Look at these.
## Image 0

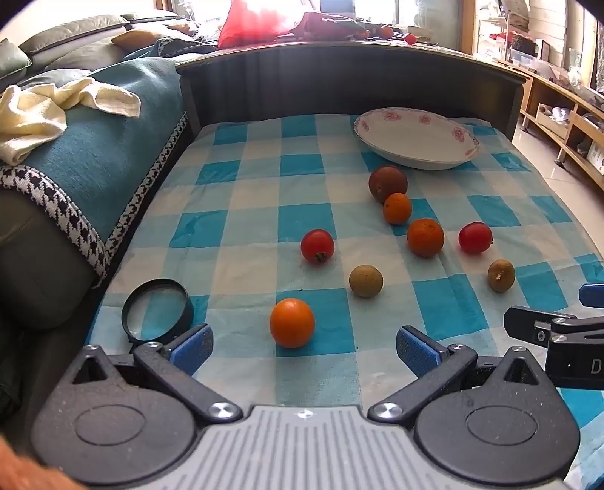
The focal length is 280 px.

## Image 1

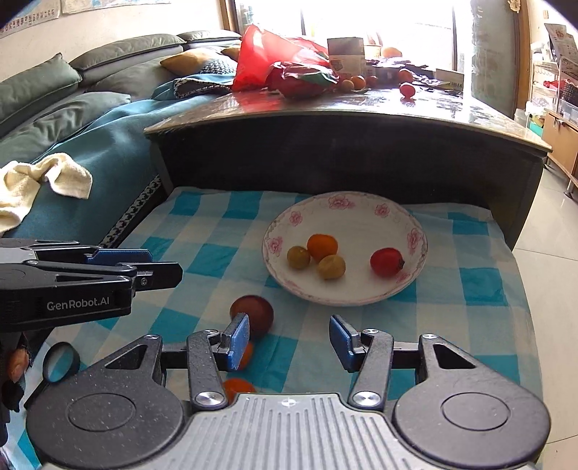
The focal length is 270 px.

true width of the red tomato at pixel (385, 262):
1.4 inches
